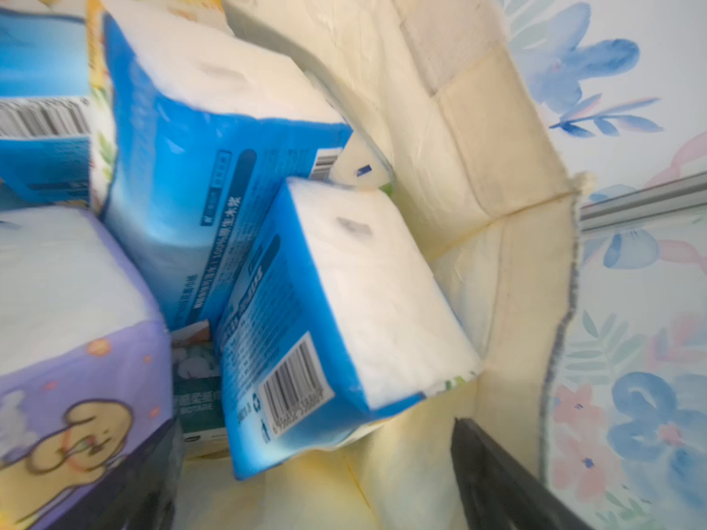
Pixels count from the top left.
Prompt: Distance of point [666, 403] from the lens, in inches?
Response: About 15.6 in

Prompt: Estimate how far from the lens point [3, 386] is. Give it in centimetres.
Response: About 6.5 cm

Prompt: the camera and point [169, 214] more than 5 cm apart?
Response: Yes

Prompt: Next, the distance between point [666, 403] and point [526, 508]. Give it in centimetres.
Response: About 48.0 cm

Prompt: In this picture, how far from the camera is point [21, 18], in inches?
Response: About 4.5 in

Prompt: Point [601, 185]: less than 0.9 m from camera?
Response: Yes

